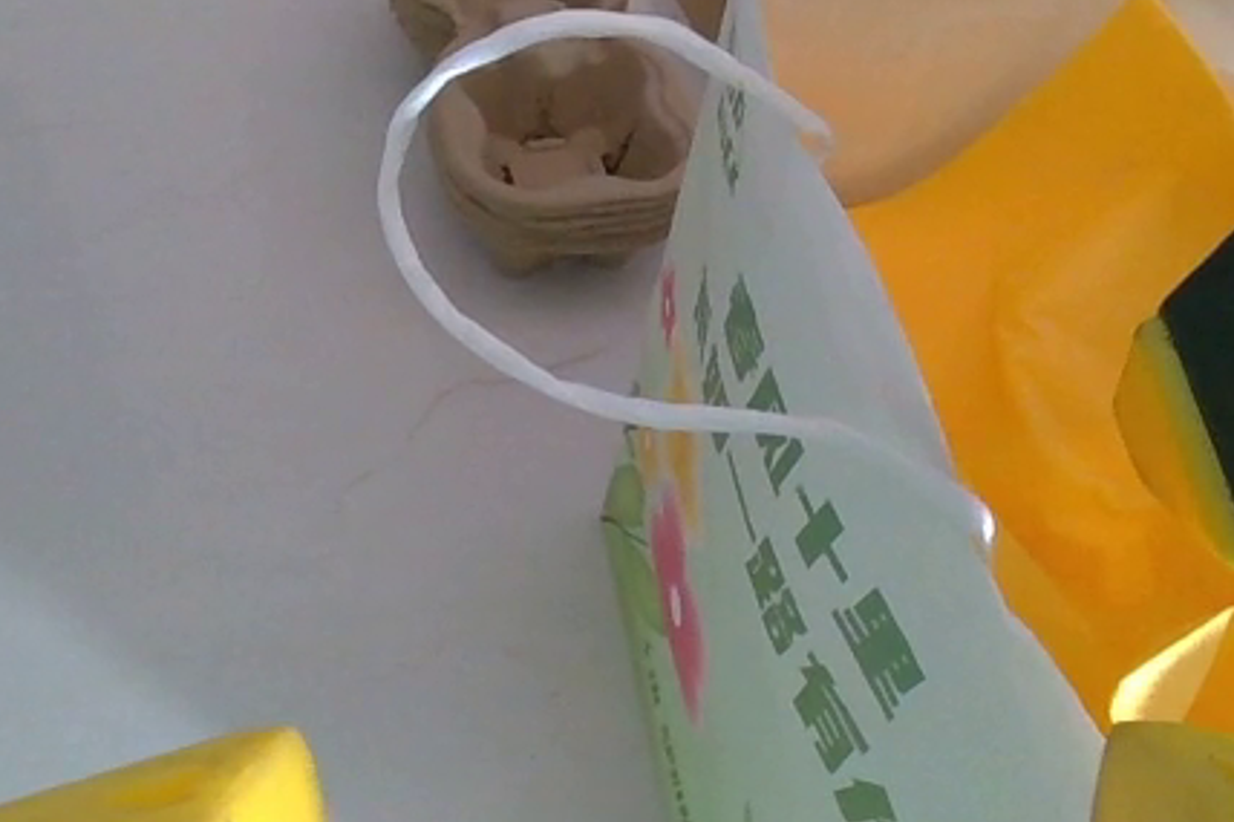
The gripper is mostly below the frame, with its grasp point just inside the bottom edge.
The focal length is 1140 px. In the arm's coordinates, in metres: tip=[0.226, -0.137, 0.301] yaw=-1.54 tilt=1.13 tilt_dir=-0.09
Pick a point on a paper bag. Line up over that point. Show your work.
Paper bag: at (875, 751)
Spot straight below the gripper: below the image
Error right in the image ~ 0.049 m
Error up in the image ~ 0.035 m
Image right, in the arm's axes = (cos(yaw), sin(yaw)) = (cos(-1.54), sin(-1.54)) = (0.031, -1.000)
Image up, in the arm's axes = (-sin(yaw), cos(yaw)) = (1.000, 0.031)
Move = error right * image right + error up * image up = 0.049 * (0.031, -1.000) + 0.035 * (1.000, 0.031) = (0.037, -0.048) m
Target = tip + move = (0.226, -0.137) + (0.037, -0.048) = (0.263, -0.185) m
Distance to move = sqrt(0.037**2 + (-0.048)**2) = 0.061 m
Lined up before moving (within 0.02 m)? 0.061 >= 0.02, so no
